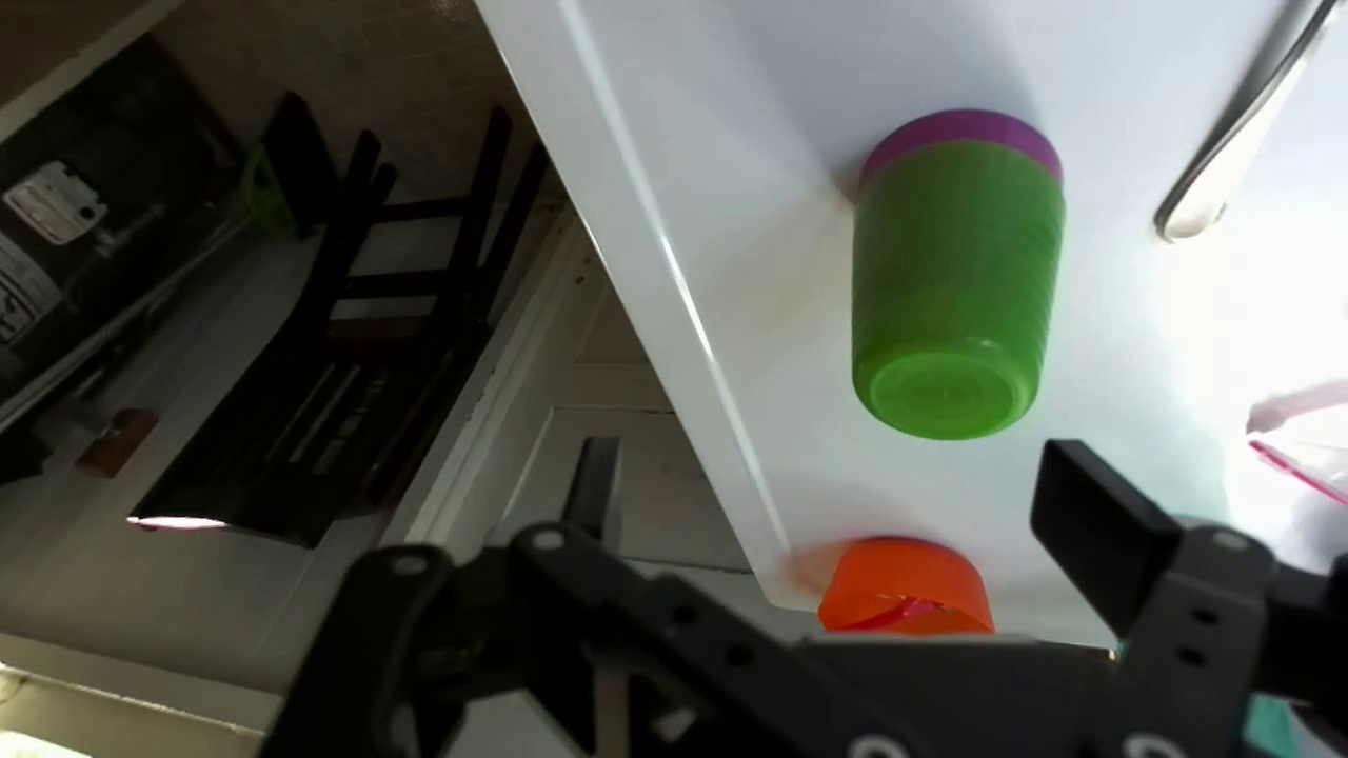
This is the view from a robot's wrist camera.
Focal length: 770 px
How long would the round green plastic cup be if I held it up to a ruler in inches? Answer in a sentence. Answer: Based on the photo, the length of the round green plastic cup is estimated at 4.6in.
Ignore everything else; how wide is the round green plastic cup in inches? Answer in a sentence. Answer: In reality, the round green plastic cup is 2.6in wide.
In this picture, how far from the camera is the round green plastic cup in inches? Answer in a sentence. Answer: From the viewpoint of this photo, the round green plastic cup is 9.2in away.
